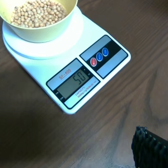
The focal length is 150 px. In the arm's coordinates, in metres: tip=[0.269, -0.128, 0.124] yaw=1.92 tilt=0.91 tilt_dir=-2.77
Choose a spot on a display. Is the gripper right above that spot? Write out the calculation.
Display: pixel (78, 78)
Going straight down, the gripper lands at: (63, 149)
Gap right in the picture ~ 0.024 m
Gap up in the picture ~ 0.100 m
Picture right, in the arm's axes = (cos(yaw), sin(yaw)) = (cos(1.92), sin(1.92)) = (-0.342, 0.940)
Picture up, in the arm's axes = (-sin(yaw), cos(yaw)) = (-0.940, -0.342)
Move = gap right * picture right + gap up * picture up = 0.024 * (-0.342, 0.940) + 0.100 * (-0.940, -0.342) = (-0.102, -0.012) m
New position = tip + move = (0.269, -0.128) + (-0.102, -0.012) = (0.167, -0.140) m
Distance to move = sqrt((-0.102)**2 + (-0.012)**2) = 0.103 m
Lined up (within 0.02 m)? 0.103 >= 0.02, so no
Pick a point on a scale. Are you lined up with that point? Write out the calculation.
Scale: pixel (28, 50)
Going straight down, the gripper lands at: (63, 149)
Gap right in the picture ~ -0.055 m
Gap up in the picture ~ 0.141 m
Picture right, in the arm's axes = (cos(yaw), sin(yaw)) = (cos(1.92), sin(1.92)) = (-0.342, 0.940)
Picture up, in the arm's axes = (-sin(yaw), cos(yaw)) = (-0.940, -0.342)
Move = gap right * picture right + gap up * picture up = -0.055 * (-0.342, 0.940) + 0.141 * (-0.940, -0.342) = (-0.114, -0.100) m
New position = tip + move = (0.269, -0.128) + (-0.114, -0.100) = (0.155, -0.228) m
Distance to move = sqrt((-0.114)**2 + (-0.100)**2) = 0.152 m
Lined up (within 0.02 m)? 0.152 >= 0.02, so no
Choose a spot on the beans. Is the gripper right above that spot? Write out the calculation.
Beans: pixel (36, 10)
Going straight down, the gripper lands at: (63, 149)
Gap right in the picture ~ -0.045 m
Gap up in the picture ~ 0.213 m
Picture right, in the arm's axes = (cos(yaw), sin(yaw)) = (cos(1.92), sin(1.92)) = (-0.342, 0.940)
Picture up, in the arm's axes = (-sin(yaw), cos(yaw)) = (-0.940, -0.342)
Move = gap right * picture right + gap up * picture up = -0.045 * (-0.342, 0.940) + 0.213 * (-0.940, -0.342) = (-0.185, -0.115) m
New position = tip + move = (0.269, -0.128) + (-0.185, -0.115) = (0.084, -0.243) m
Distance to move = sqrt((-0.185)**2 + (-0.115)**2) = 0.218 m
Lined up (within 0.02 m)? 0.218 >= 0.02, so no
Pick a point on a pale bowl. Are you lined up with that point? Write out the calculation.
Pale bowl: pixel (51, 32)
Going straight down, the gripper lands at: (63, 149)
Gap right in the picture ~ -0.016 m
Gap up in the picture ~ 0.147 m
Picture right, in the arm's axes = (cos(yaw), sin(yaw)) = (cos(1.92), sin(1.92)) = (-0.342, 0.940)
Picture up, in the arm's axes = (-sin(yaw), cos(yaw)) = (-0.940, -0.342)
Move = gap right * picture right + gap up * picture up = -0.016 * (-0.342, 0.940) + 0.147 * (-0.940, -0.342) = (-0.133, -0.065) m
New position = tip + move = (0.269, -0.128) + (-0.133, -0.065) = (0.136, -0.193) m
Distance to move = sqrt((-0.133)**2 + (-0.065)**2) = 0.148 m
Lined up (within 0.02 m)? 0.148 >= 0.02, so no
